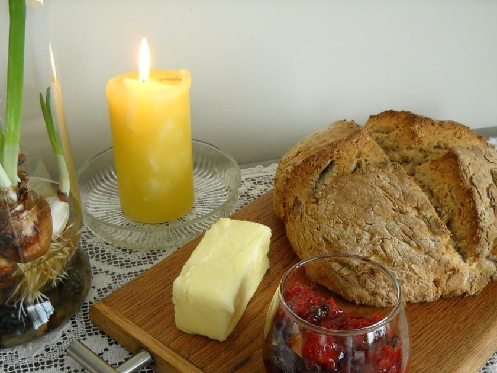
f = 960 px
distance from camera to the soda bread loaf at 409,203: 70.5cm
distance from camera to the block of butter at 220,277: 67.3cm
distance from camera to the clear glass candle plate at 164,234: 79.0cm
